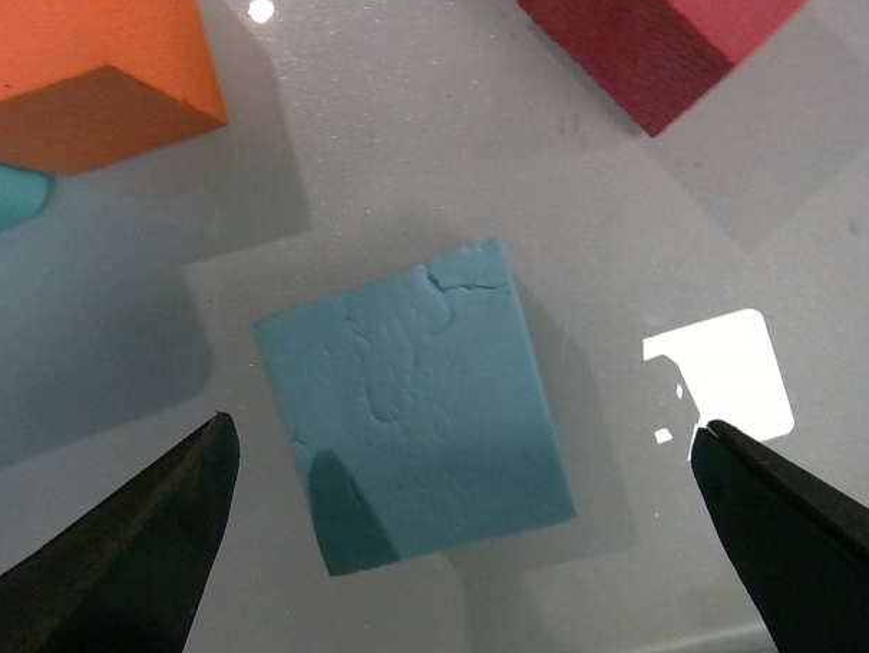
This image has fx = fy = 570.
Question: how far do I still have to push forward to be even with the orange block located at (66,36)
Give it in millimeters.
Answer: 69 millimeters

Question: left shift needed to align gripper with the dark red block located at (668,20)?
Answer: Nope

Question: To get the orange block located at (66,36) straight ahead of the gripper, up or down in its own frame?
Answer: Up

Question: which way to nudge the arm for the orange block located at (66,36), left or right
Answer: Left

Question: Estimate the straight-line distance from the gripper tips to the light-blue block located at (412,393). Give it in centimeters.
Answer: 2.4 centimeters

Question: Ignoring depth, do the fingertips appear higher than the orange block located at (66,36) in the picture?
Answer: Nope

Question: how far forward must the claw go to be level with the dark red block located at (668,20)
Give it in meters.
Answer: 0.058 meters

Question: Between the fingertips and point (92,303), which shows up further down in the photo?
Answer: The fingertips

